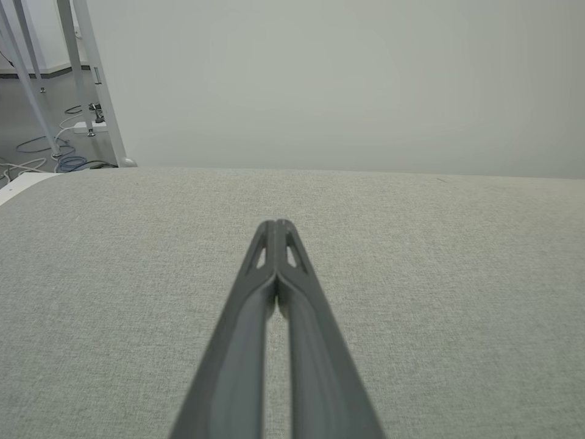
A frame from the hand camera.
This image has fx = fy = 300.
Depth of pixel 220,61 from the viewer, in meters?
approximately 0.571 meters

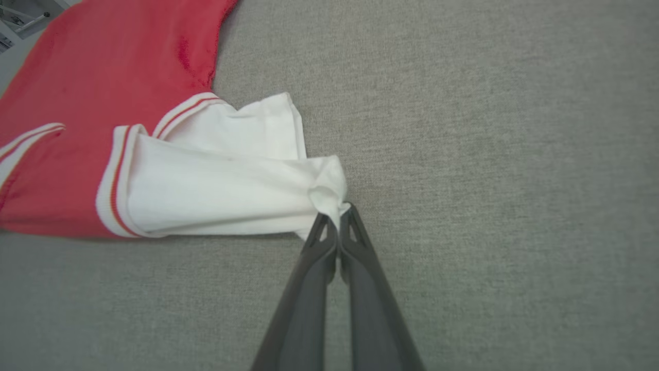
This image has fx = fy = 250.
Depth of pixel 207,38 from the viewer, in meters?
approximately 0.189 meters

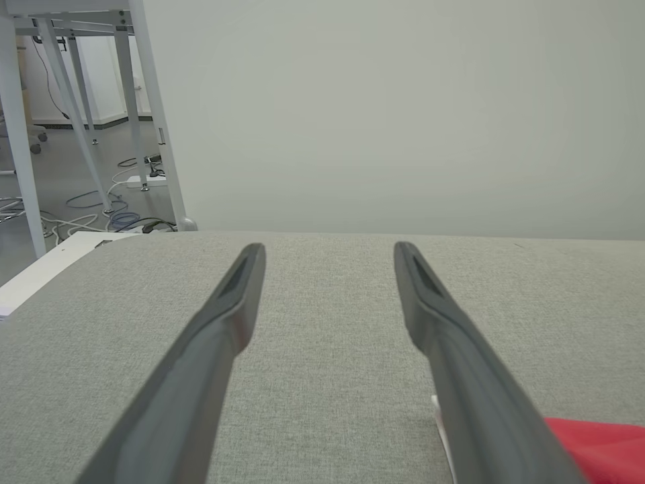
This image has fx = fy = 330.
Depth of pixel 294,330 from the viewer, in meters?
approximately 0.316 meters

